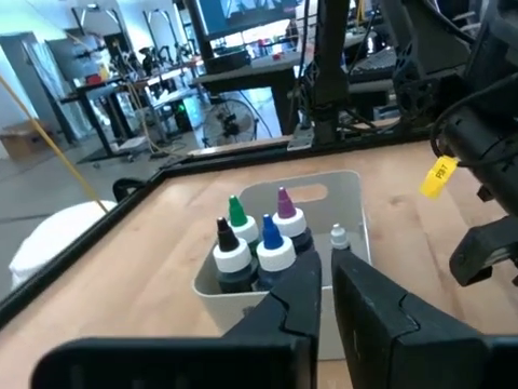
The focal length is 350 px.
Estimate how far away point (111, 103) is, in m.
4.045
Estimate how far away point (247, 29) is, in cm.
128.1
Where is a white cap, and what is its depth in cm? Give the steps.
Pixel: (233, 259)
Opposite edges: (216, 261), (249, 251)
Size in the image = √((249 − 216)² + (261 − 251)²) = 34 px
True size ≈ 2.6 cm
Depth = focal length × true size ÷ size in the image = 350 × 2.6 ÷ 34 = 26.8 cm
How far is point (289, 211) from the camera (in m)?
0.297
